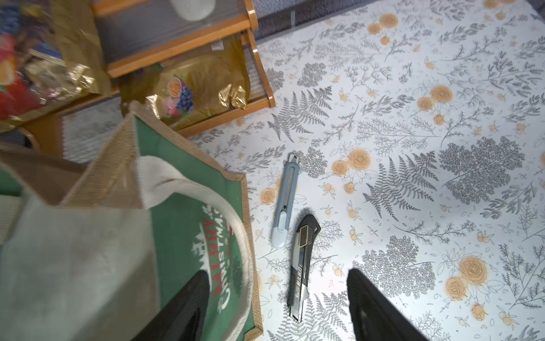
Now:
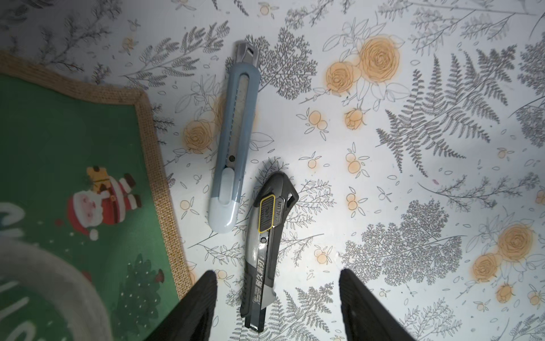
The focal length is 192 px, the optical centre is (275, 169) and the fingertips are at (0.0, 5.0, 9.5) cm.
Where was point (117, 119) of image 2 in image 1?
[233, 187]
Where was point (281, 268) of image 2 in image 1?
[312, 277]
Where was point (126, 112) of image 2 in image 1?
[237, 184]
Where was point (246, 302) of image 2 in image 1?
[290, 298]
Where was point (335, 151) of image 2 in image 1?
[340, 204]
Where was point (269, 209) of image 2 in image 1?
[305, 233]
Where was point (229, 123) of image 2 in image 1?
[284, 189]
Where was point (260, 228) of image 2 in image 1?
[300, 244]
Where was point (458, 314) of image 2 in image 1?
[445, 327]
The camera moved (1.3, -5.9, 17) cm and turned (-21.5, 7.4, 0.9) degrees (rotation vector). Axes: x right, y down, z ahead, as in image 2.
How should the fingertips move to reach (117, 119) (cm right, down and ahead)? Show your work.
Same point in image 1: (233, 187)
Lens distortion: small
With the camera's turn undone = (233, 187) rotated by (21.5, -7.4, -0.9) degrees = (203, 114)
Disparity in x = 203 − 117 = 86 px
Pixels from centre = 203 − 275 = -72 px
Depth = (focal length × move right − pixels from centre × move ahead) / disparity = (192 × 1.3 − (-72) × 17) / 86 = (249.6 − (-1224)) / 86 = 1473.6 / 86 = 17.1 cm
Right of the camera ≈ -14.1 cm
Down from the camera ≈ -4.2 cm
Offset = (right, down, depth) − fingertips = (-14.1, -4.2, 17.1) − (0.0, 5.0, 9.5) = (-14.1, -9.2, 7.6) cm
Between the fingers? no
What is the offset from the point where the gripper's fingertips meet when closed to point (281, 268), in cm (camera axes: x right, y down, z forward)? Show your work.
Same point in image 1: (312, 277)
Lens distortion: small
With the camera's turn undone = (312, 277) rotated by (21.5, -7.4, -0.9) degrees = (285, 194)
Disparity in y = 194 − 268 = -74 px
Pixels from centre = 194 − 169 = 25 px
Depth = (focal length × move down − pixels from centre × move ahead) / disparity = (192 × (-5.9) − 25 × 17) / (-74) = (-1132.8 − 425) / (-74) = -1557.8 / (-74) = 21.1 cm
Right of the camera ≈ 0.6 cm
Down from the camera ≈ 10.3 cm
Offset = (right, down, depth) − fingertips = (0.6, 10.3, 21.1) − (0.0, 5.0, 9.5) = (0.6, 5.3, 11.6) cm
Between the fingers? no
